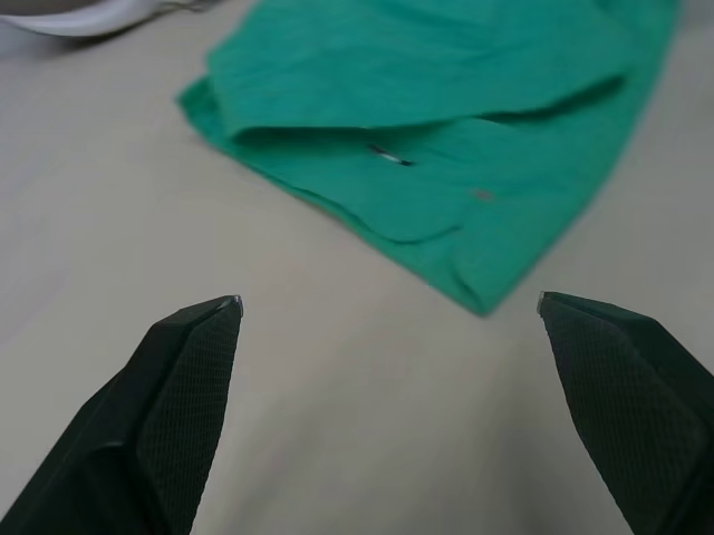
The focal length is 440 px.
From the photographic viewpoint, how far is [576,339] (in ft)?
0.282

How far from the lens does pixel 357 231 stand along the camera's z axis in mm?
194

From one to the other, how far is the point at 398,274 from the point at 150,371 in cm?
11.8

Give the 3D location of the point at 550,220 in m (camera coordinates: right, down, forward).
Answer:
(0.076, -0.020, 0.171)

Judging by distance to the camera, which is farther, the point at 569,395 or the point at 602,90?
the point at 602,90

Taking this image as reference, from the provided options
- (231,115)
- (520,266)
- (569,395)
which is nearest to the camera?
(569,395)

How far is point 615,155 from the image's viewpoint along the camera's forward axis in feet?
0.617

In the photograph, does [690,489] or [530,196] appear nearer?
[690,489]

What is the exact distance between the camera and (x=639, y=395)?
0.067 meters

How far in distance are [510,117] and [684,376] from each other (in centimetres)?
17.5

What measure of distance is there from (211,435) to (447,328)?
0.304 feet

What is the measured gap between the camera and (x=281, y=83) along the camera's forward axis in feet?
0.795

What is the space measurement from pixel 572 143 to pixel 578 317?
0.139 metres

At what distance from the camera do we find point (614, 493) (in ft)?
0.238

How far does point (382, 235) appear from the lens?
18.6cm

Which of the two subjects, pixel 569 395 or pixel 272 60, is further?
pixel 272 60

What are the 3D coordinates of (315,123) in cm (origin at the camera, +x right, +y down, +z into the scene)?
(-2.1, -7.5, 22.2)

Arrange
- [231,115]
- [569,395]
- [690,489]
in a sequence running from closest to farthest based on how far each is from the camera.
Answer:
1. [690,489]
2. [569,395]
3. [231,115]

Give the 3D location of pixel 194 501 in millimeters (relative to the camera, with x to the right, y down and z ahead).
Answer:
(-27, 38, 71)

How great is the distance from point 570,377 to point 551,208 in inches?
4.11

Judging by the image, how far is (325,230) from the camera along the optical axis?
200 mm

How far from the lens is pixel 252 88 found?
0.244 meters
